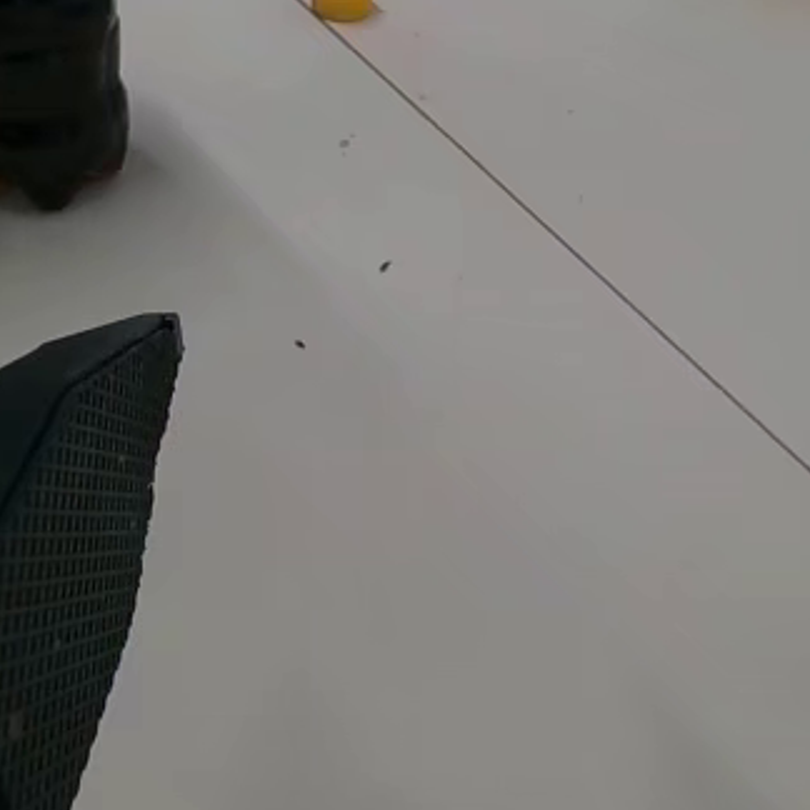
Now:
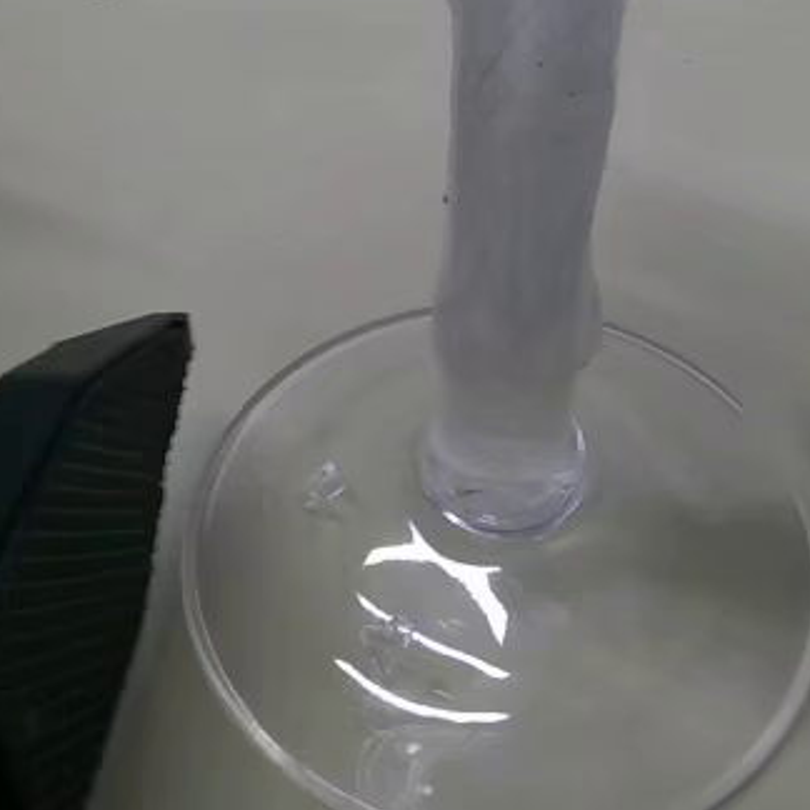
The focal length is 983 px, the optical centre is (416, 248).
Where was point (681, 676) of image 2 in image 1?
out of view
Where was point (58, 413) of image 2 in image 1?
on the gripper
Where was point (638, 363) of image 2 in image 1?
out of view
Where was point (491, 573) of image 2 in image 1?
out of view
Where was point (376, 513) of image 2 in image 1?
out of view
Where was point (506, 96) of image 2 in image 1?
out of view
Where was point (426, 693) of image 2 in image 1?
out of view
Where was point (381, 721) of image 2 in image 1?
out of view
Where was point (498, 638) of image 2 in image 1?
out of view
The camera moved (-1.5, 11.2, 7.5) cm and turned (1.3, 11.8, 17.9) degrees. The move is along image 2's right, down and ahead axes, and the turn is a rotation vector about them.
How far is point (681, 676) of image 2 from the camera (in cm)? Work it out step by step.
Match in image 1: out of view, so can't triangulate
Depth ≈ 9.9 cm
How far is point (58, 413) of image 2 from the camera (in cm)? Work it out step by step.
Match in image 1: it moves with the camera, so can't triangulate
Depth ≈ 6.9 cm
